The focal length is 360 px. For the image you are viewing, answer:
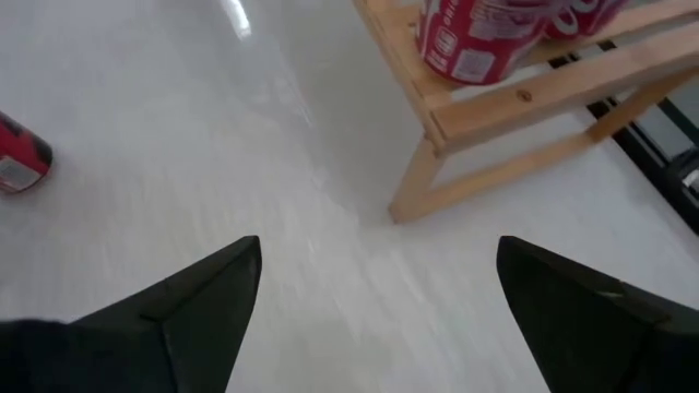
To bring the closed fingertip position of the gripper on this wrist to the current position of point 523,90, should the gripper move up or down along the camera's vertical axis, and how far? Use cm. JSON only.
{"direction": "up", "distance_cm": 8.2}

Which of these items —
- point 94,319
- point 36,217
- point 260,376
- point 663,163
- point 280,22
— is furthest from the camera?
point 280,22

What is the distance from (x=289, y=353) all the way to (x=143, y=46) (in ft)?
1.276

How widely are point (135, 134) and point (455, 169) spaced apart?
34.4 centimetres

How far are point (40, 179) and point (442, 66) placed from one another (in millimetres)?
399

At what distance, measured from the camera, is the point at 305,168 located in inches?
14.70

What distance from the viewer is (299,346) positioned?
1.018 feet

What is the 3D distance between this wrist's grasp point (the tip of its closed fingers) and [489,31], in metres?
0.122

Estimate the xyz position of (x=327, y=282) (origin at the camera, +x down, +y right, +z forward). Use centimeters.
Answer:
(7.9, -2.0, 33.2)

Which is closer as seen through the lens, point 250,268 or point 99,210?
point 250,268

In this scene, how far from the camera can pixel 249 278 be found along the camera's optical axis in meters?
0.094

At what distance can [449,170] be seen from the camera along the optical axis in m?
0.380

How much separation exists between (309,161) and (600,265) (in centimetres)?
30.9

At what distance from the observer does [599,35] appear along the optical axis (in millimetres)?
221

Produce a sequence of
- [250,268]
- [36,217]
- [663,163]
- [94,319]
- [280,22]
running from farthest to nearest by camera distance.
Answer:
[280,22] > [663,163] > [36,217] > [250,268] > [94,319]

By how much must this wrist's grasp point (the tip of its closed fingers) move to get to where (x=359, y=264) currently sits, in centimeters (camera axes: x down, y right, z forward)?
(4.6, 0.0, 23.0)

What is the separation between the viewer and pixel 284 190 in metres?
0.363

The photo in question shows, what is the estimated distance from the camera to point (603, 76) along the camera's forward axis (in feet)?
0.719

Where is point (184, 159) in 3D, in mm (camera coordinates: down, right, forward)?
(-39, -171, 371)

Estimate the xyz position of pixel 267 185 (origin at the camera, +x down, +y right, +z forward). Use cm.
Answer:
(-1.2, -8.3, 36.5)

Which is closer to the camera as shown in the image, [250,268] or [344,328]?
[250,268]

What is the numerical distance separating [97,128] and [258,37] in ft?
0.682

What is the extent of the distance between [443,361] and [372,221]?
141 millimetres

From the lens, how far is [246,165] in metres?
0.372

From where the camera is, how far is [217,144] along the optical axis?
380 millimetres

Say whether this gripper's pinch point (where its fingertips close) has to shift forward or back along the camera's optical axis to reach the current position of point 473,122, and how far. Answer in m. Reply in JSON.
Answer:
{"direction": "forward", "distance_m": 0.093}

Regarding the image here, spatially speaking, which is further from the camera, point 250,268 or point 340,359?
point 340,359
